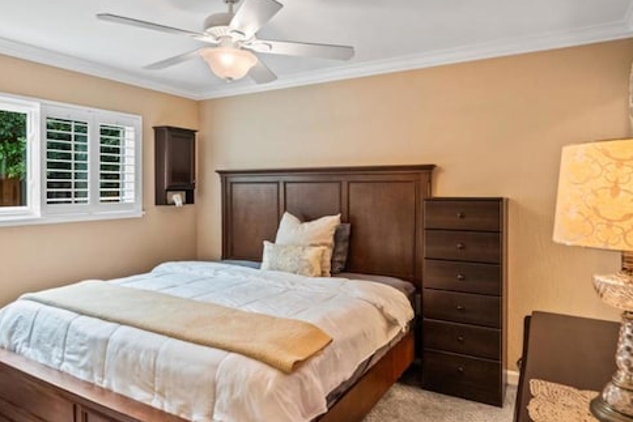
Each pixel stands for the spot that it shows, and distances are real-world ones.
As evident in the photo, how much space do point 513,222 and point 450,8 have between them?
5.33ft

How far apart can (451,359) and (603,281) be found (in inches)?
84.1

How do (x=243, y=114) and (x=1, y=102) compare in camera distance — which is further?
(x=243, y=114)

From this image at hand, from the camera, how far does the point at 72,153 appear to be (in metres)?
3.54

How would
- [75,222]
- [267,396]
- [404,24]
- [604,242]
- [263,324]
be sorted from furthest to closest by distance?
[75,222] → [404,24] → [263,324] → [267,396] → [604,242]

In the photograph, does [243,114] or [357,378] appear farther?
[243,114]

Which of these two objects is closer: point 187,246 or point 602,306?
point 602,306

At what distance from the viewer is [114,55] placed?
3.39 m

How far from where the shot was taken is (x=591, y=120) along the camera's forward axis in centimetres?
311

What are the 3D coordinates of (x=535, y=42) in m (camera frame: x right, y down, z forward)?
(1.58, -1.22, 3.21)

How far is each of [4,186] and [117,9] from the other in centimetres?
170

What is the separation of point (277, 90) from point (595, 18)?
2595 millimetres

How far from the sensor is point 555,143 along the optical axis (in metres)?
3.22

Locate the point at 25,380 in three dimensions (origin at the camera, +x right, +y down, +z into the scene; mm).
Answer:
(-1575, 919, 2253)

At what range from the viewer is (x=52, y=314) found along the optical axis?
237 centimetres

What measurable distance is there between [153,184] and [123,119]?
2.35 feet

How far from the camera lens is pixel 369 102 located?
3846 mm

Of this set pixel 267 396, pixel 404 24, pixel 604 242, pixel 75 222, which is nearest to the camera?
pixel 604 242

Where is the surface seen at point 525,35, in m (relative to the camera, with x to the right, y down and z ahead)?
(1.48, -1.25, 3.16)

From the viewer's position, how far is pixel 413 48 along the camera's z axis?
134 inches

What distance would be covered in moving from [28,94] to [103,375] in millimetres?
2360

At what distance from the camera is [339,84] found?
3.96 metres

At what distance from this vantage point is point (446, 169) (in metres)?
3.56
